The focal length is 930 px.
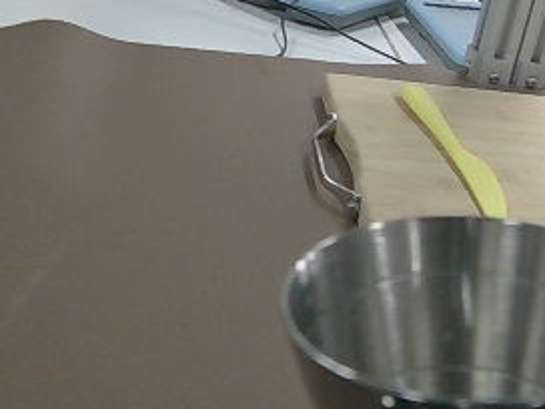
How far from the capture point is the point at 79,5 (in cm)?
106.8

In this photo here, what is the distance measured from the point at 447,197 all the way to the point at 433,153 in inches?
2.09

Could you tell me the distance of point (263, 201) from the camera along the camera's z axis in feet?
1.73

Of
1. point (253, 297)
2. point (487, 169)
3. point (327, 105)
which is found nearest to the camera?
point (253, 297)

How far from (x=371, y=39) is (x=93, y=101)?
56.4 centimetres

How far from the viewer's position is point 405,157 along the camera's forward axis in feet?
1.83

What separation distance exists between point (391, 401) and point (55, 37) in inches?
24.69

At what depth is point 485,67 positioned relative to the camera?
0.71 meters

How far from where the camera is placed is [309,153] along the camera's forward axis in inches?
23.11

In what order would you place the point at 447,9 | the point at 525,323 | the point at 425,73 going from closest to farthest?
the point at 525,323
the point at 425,73
the point at 447,9

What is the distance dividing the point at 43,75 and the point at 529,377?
535mm

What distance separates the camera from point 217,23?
108.0 cm

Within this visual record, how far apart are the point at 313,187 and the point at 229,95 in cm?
12.9

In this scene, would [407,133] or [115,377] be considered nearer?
[115,377]

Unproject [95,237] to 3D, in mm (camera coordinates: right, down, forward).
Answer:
(-86, 16, 476)

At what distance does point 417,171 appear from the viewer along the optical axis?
543mm

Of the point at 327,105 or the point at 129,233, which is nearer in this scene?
the point at 129,233

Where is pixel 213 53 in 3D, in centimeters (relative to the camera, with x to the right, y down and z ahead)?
(-4.5, -11.6, 71.4)

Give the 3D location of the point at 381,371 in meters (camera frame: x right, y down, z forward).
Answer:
(0.017, 0.025, 0.142)

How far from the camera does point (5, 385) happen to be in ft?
1.25

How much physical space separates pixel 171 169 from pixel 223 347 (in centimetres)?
15.8

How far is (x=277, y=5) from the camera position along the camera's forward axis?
111.1 cm
